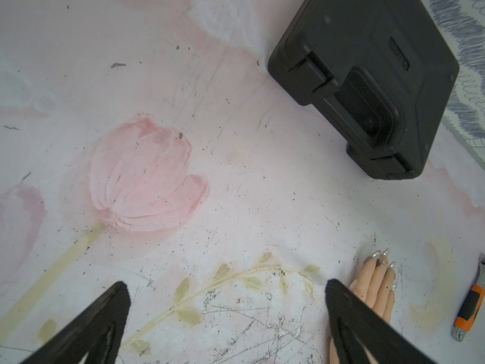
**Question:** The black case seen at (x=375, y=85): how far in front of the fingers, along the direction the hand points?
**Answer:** About 187 mm

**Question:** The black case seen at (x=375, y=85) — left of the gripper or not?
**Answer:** No

